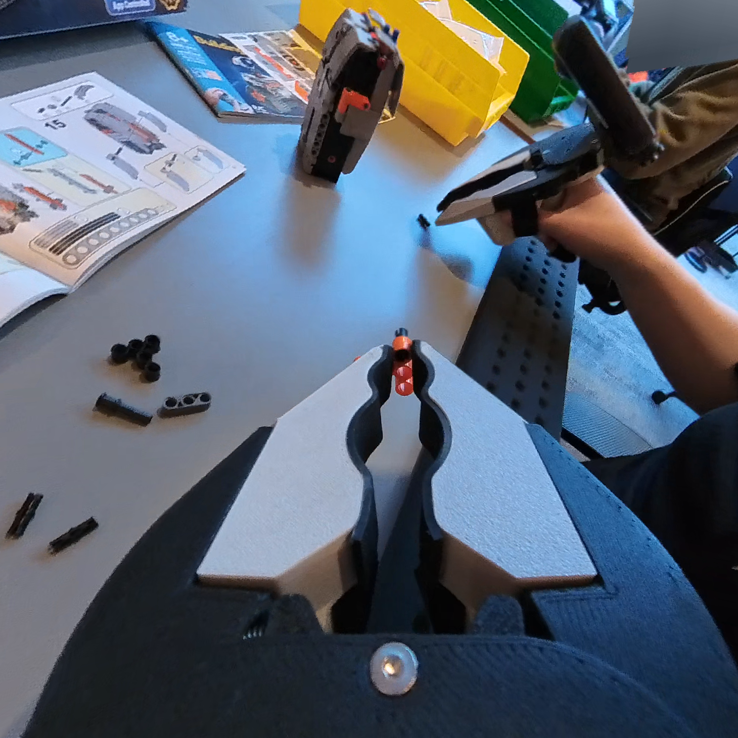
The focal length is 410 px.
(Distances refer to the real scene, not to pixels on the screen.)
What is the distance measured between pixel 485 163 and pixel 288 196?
1.218 ft

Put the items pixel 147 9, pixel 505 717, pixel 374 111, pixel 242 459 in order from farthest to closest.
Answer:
pixel 147 9, pixel 374 111, pixel 242 459, pixel 505 717

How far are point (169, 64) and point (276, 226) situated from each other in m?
0.202

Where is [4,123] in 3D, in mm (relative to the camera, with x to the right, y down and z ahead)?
(-223, -151, 280)

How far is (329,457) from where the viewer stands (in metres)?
0.087

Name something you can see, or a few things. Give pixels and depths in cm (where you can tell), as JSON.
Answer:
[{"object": "grey table", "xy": [256, 267], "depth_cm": 30.3}, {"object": "green bin", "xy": [518, 36]}, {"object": "open instruction booklet", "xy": [51, 183], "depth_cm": 26.3}, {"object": "yellow bin", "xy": [408, 31]}]

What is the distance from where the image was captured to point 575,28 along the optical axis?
11.42 inches

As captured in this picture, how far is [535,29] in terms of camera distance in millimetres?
892

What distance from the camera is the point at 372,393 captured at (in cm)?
10.7

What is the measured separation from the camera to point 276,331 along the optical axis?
27.8cm

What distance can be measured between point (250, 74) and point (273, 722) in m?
0.532

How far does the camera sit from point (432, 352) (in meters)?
0.124

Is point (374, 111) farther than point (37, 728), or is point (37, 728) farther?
point (374, 111)

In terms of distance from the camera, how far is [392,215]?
0.415m

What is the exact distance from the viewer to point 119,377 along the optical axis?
0.730ft

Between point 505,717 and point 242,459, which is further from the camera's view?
point 242,459

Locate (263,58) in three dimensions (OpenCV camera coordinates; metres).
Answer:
(-0.112, -0.336, 0.470)

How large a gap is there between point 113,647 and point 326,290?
0.913ft
